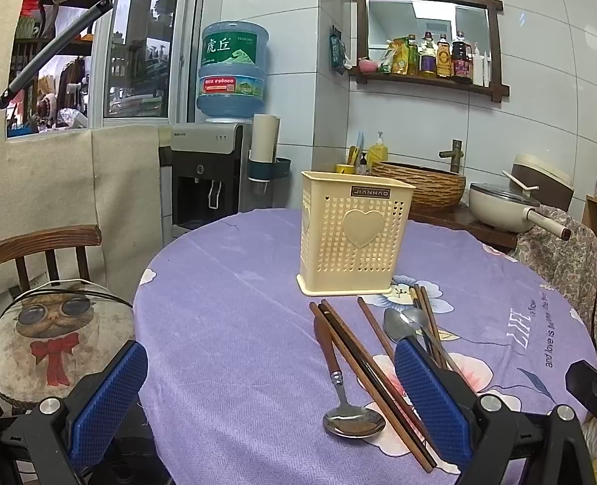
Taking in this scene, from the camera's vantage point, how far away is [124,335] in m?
0.43

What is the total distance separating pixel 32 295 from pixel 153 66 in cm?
104.2

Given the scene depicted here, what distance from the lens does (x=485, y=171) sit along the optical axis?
121.0cm

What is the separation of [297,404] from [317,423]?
0.03 metres

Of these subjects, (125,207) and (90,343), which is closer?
(90,343)

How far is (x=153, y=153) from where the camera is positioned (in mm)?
1050

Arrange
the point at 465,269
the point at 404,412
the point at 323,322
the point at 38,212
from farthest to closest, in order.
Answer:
the point at 38,212
the point at 465,269
the point at 323,322
the point at 404,412

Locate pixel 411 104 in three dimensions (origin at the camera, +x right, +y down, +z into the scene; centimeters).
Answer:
(54.2, -65.2, 128.5)

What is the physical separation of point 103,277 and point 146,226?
10.31 inches

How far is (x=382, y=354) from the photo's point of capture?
0.29 m

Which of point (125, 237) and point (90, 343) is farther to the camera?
point (125, 237)

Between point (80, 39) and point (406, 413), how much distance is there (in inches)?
53.08

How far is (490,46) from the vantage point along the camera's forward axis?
39.03 inches

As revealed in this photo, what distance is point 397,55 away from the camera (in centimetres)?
116.7

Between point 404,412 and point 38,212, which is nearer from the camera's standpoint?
point 404,412

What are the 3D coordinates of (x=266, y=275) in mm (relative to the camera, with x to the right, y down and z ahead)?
(-47, 49, 449)

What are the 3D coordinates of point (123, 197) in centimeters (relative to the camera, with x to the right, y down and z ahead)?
(-62.0, -16.5, 96.6)

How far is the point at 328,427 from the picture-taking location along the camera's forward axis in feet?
0.65

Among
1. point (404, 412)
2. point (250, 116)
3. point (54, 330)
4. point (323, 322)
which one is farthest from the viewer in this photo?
point (250, 116)

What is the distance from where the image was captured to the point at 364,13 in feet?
3.94

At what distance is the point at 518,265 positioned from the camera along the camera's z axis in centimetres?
57.9

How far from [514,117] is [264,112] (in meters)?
1.15
